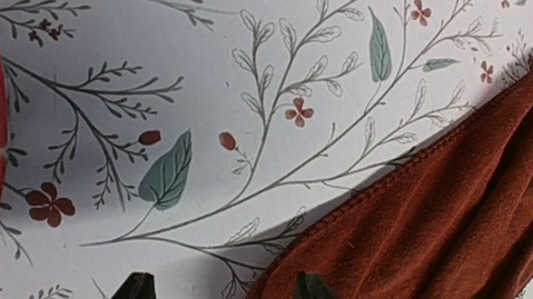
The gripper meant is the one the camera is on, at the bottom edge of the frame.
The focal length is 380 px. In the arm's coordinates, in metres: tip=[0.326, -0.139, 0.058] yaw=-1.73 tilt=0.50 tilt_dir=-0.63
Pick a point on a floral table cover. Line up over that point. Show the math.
Floral table cover: pixel (240, 20)
Where the gripper would land: (191, 225)
Gap right in the image ≈ 0.020 m
Gap up in the image ≈ 0.083 m
Image right, in the arm's axes = (cos(yaw), sin(yaw)) = (cos(-1.73), sin(-1.73)) = (-0.159, -0.987)
Image up, in the arm's axes = (-sin(yaw), cos(yaw)) = (0.987, -0.159)
Move = gap right · image right + gap up · image up = 0.020 · (-0.159, -0.987) + 0.083 · (0.987, -0.159) = (0.079, -0.033) m
Target = tip + move = (0.326, -0.139) + (0.079, -0.033) = (0.405, -0.172) m
Length of the move = √(0.079² + (-0.033)²) = 0.086 m
Lined up before the move (within 0.02 m)? 0.086 ≥ 0.02, so no
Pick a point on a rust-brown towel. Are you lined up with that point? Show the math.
Rust-brown towel: pixel (428, 256)
Where the gripper would land: (191, 225)
Gap right in the image ≈ 0.125 m
Gap up in the image ≈ -0.034 m
Image right, in the arm's axes = (cos(yaw), sin(yaw)) = (cos(-1.73), sin(-1.73)) = (-0.159, -0.987)
Image up, in the arm's axes = (-sin(yaw), cos(yaw)) = (0.987, -0.159)
Move = gap right · image right + gap up · image up = 0.125 · (-0.159, -0.987) + (-0.034) · (0.987, -0.159) = (-0.053, -0.118) m
Target = tip + move = (0.326, -0.139) + (-0.053, -0.118) = (0.273, -0.257) m
Length of the move = √((-0.053)² + (-0.118)²) = 0.129 m
Lined up (within 0.02 m)? 0.129 ≥ 0.02, so no
